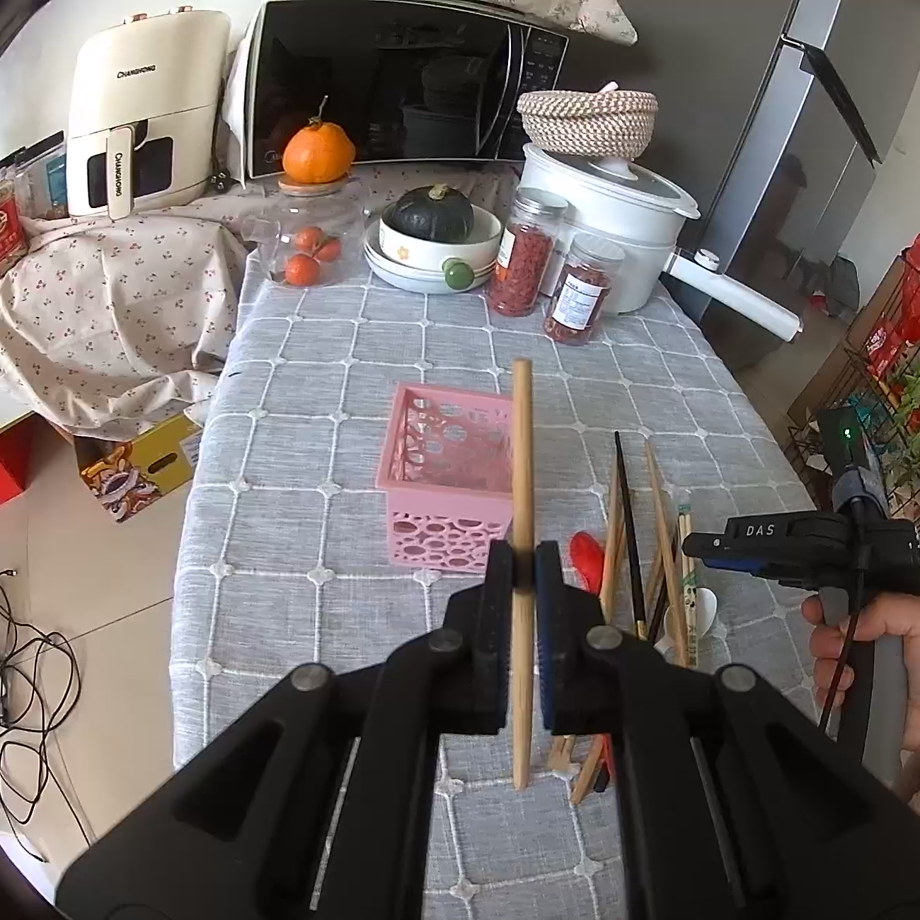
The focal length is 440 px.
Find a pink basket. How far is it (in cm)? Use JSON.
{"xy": [444, 458], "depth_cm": 28.0}
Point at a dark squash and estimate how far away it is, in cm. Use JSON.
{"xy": [433, 212], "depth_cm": 43.5}
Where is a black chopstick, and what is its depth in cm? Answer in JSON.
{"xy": [625, 496], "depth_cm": 34.9}
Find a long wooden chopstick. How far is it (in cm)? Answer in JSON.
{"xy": [524, 371], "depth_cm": 14.6}
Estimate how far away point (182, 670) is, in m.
0.180
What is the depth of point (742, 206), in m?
0.538
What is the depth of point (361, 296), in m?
0.451
